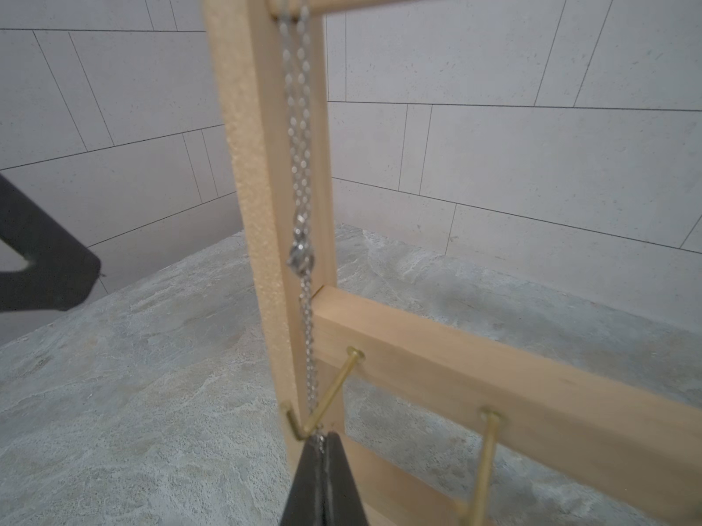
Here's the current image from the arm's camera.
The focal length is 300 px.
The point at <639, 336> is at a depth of 13.7 inches.
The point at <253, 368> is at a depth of 12.0 inches.
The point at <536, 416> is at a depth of 2.9 inches.
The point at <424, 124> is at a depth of 17.8 inches.
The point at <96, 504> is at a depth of 7.8 inches.
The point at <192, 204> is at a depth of 22.1 inches.
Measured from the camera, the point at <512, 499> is 8.5 inches away.
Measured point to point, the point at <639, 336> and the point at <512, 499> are 9.8 inches apart.
